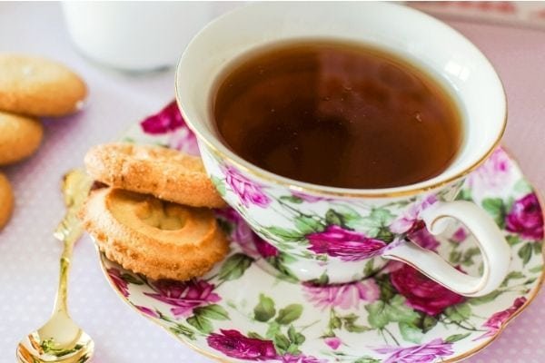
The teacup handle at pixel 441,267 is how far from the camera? Roughly 32.0 cm
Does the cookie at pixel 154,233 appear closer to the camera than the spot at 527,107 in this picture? Yes
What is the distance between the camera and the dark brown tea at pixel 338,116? Roughly 34.5 cm
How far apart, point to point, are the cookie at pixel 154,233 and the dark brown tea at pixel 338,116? Roughly 7.0 cm
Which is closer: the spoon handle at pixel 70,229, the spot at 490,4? The spoon handle at pixel 70,229
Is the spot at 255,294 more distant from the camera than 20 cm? Yes
